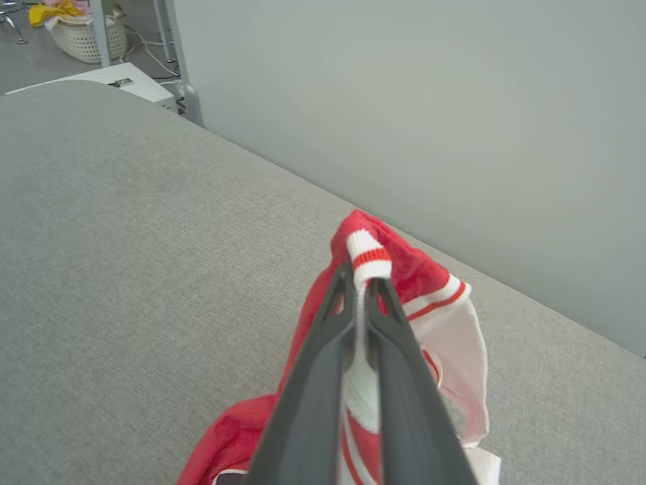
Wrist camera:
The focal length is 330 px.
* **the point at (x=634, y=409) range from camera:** 302 millimeters.
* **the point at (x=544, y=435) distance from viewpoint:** 275 millimeters.
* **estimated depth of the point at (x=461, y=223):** 595 millimeters.
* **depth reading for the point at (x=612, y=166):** 399 millimeters.
